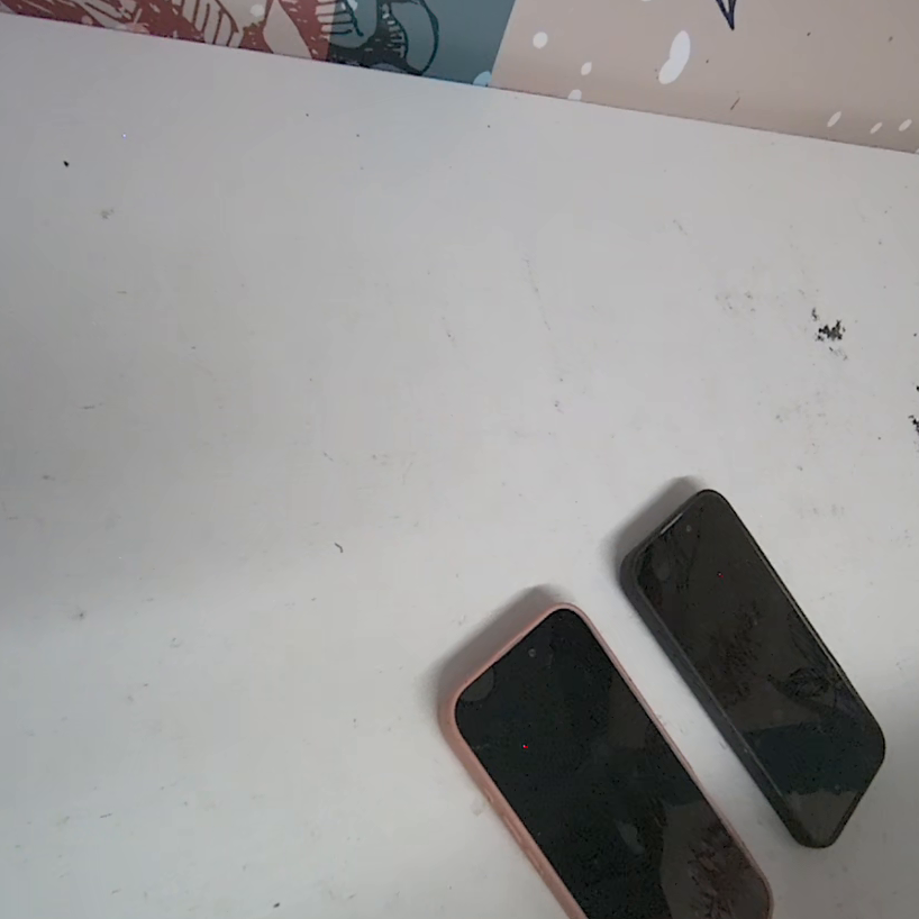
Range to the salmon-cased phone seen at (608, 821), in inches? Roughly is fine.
About 11 inches.
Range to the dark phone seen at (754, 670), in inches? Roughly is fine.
About 13 inches.
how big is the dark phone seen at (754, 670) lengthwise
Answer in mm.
About 150 millimeters.
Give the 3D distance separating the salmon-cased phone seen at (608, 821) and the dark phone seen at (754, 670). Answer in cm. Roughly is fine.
About 10 centimeters.
